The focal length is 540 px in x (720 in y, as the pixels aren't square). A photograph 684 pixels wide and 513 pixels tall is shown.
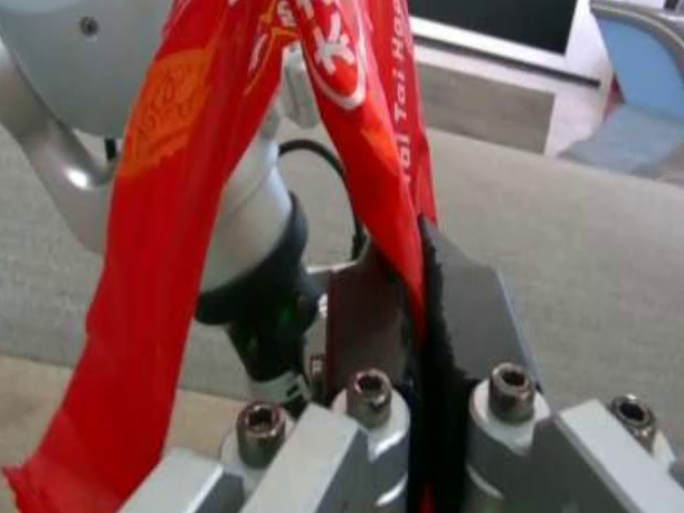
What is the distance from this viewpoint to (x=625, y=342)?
4.523 ft

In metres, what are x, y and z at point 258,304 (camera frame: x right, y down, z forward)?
(-0.036, 0.015, 0.232)

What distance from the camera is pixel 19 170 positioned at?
143.8 cm

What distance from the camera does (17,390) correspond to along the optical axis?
80.8 centimetres

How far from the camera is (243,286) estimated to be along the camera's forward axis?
22.9 centimetres

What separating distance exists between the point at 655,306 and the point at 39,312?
1.582 meters

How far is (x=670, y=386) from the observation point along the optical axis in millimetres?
1232

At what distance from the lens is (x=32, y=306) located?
0.998 m

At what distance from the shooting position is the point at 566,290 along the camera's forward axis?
1.576 meters

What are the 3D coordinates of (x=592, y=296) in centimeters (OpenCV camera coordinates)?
(72.9, 8.7, 156.3)

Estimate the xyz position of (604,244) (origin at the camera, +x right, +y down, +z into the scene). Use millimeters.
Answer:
(905, -33, 1855)

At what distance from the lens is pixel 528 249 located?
1662 millimetres

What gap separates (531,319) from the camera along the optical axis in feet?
4.606
